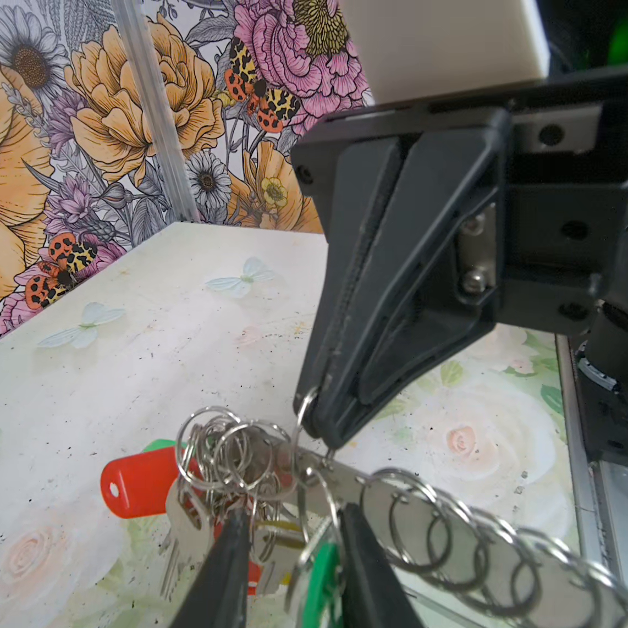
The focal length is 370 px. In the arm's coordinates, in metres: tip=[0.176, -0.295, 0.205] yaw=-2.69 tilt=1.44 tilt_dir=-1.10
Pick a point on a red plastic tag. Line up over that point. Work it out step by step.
Red plastic tag: pixel (142, 483)
Where the gripper would land: below the picture
Error right in the picture ~ -0.059 m
Error up in the picture ~ 0.033 m
Picture right, in the arm's axes = (cos(yaw), sin(yaw)) = (cos(-2.69), sin(-2.69)) = (-0.900, -0.436)
Picture up, in the arm's axes = (-sin(yaw), cos(yaw)) = (0.436, -0.900)
Move = error right * picture right + error up * picture up = -0.059 * (-0.900, -0.436) + 0.033 * (0.436, -0.900) = (0.067, -0.004) m
Target = tip + move = (0.176, -0.295) + (0.067, -0.004) = (0.243, -0.299) m
Length of the move = sqrt(0.067**2 + (-0.004)**2) = 0.067 m
Lined up before moving (within 0.02 m)? 0.067 >= 0.02, so no
